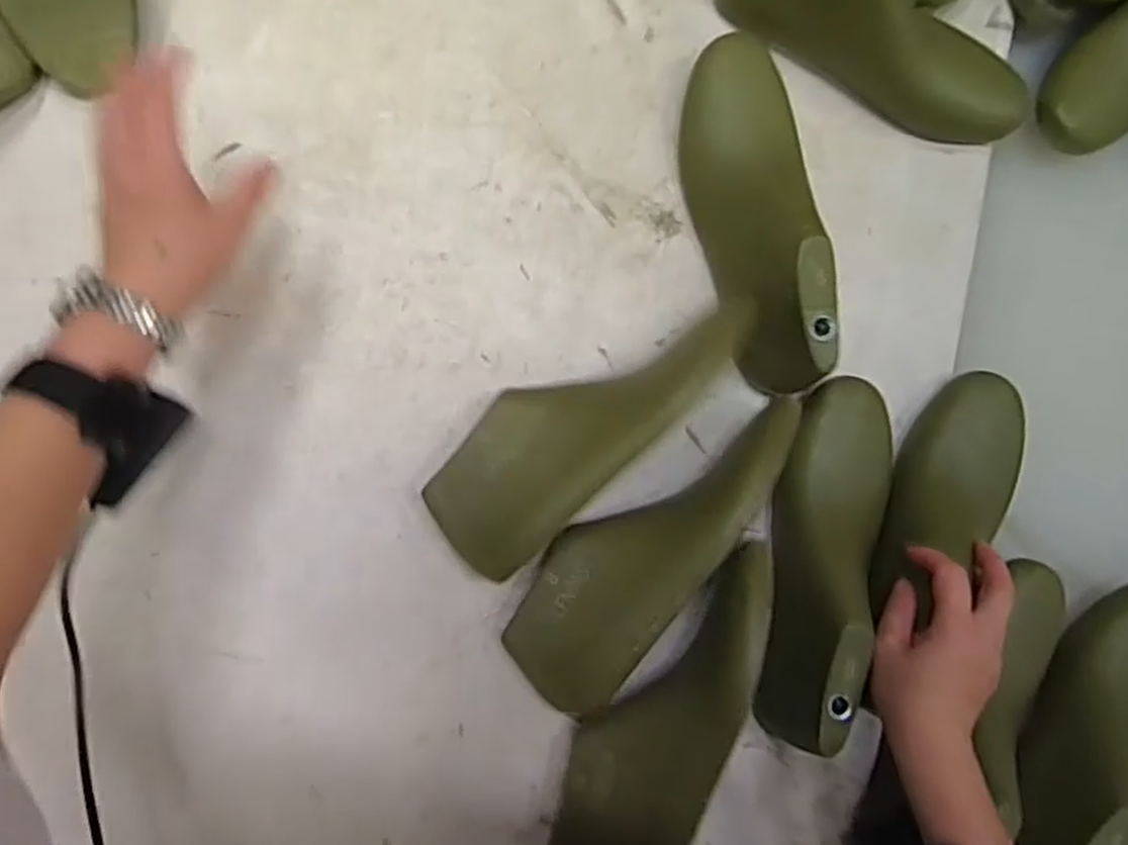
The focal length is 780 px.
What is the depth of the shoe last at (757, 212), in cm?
52.5
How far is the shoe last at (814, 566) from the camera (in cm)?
51.8
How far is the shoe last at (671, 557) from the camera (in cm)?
51.1
